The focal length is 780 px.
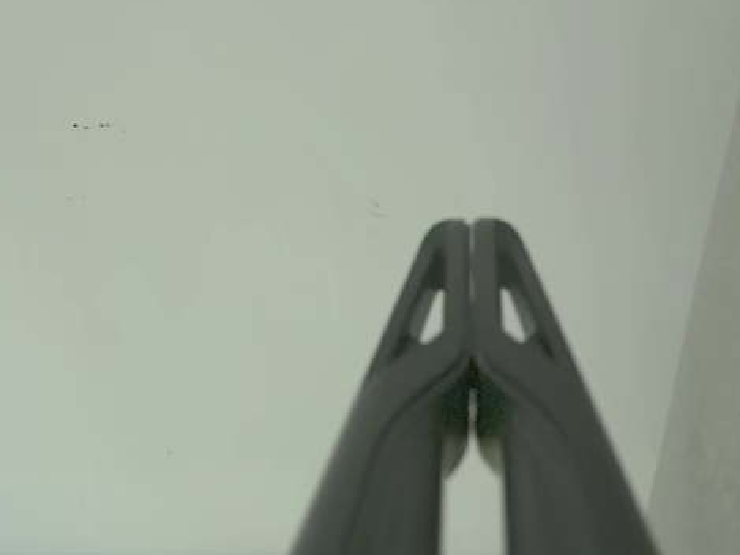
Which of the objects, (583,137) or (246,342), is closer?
(583,137)

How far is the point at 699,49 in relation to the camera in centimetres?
58.9

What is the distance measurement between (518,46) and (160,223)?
1.173ft

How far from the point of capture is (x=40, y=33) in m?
0.629

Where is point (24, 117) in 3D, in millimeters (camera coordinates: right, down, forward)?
(-287, -135, 664)

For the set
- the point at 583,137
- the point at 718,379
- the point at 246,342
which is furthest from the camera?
the point at 246,342

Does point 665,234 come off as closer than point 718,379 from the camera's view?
No

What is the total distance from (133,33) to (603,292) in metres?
0.500

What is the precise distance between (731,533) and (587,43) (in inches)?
15.35

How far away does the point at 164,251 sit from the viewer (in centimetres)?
73.4

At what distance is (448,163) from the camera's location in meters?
0.684

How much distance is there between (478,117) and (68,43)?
0.343 m

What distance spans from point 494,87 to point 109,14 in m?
0.319

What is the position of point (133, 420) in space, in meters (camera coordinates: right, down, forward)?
(-0.246, 0.147, 0.858)

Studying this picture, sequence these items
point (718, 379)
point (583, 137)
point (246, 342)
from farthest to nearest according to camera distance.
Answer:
point (246, 342) → point (583, 137) → point (718, 379)

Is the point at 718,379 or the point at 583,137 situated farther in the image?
the point at 583,137

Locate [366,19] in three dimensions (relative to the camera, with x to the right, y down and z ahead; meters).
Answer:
(-0.003, -0.208, 0.605)

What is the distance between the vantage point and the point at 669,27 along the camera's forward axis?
58.0cm

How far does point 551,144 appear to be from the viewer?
66.1cm

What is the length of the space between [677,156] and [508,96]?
0.166 m

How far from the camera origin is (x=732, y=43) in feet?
1.905

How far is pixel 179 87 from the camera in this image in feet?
2.158

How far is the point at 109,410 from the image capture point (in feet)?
2.799
